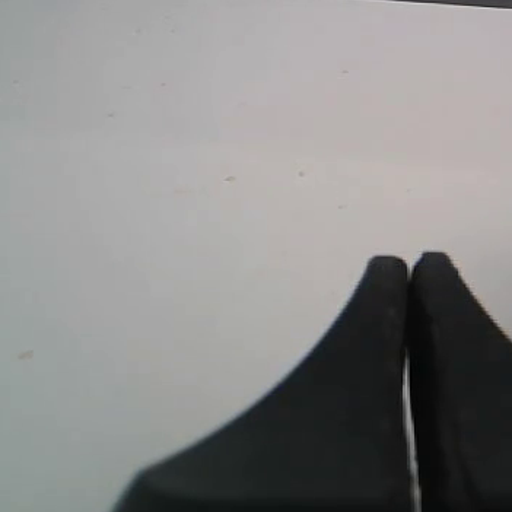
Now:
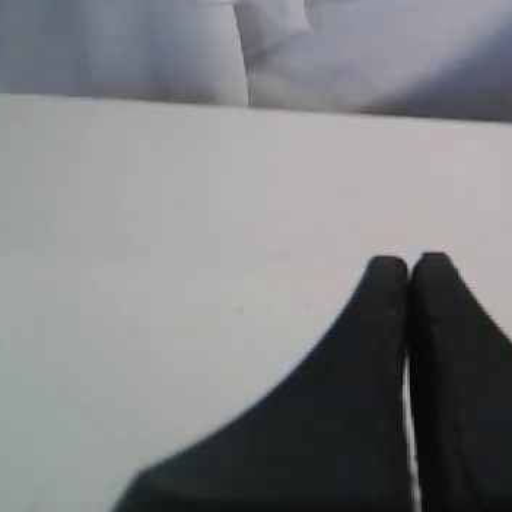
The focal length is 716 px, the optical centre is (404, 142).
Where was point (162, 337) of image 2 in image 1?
[152, 207]
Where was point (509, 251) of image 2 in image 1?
[505, 131]
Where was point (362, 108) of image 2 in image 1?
out of view
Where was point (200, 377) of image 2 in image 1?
[191, 244]
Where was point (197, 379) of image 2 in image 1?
[188, 246]
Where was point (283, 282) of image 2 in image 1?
[274, 157]
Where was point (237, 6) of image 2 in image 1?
out of view
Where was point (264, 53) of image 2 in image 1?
out of view
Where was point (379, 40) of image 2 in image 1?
out of view
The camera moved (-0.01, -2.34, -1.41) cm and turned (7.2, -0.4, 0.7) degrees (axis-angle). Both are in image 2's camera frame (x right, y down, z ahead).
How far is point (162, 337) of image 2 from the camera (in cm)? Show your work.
In image 1: (152, 207)
Lens distortion: small
Corrected for the turn = (152, 207) rotated by (-7.2, 0.4, -0.7) degrees = (154, 302)
Parallax in y = 302 - 337 = -35 px
Pixels from centre = 302 - 142 = 160 px
Depth = (focal length · move down - pixels from centre · move ahead) / parallax = (716 · (-2.34) - 160 · (-1.41)) / (-35) = (-1675.44 - (-225.6)) / (-35) = -1449.84 / (-35) = 41.4 cm
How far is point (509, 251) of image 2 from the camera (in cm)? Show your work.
In image 1: (505, 131)
Lens distortion: small
Corrected for the turn = (505, 131) rotated by (-7.2, 0.4, -0.7) degrees = (511, 220)
Parallax in y = 220 - 251 = -31 px
Pixels from centre = 220 - 142 = 78 px
Depth = (focal length · move down - pixels from centre · move ahead) / parallax = (716 · (-2.34) - 78 · (-1.41)) / (-31) = (-1675.44 - (-109.98)) / (-31) = -1565.46 / (-31) = 50.5 cm
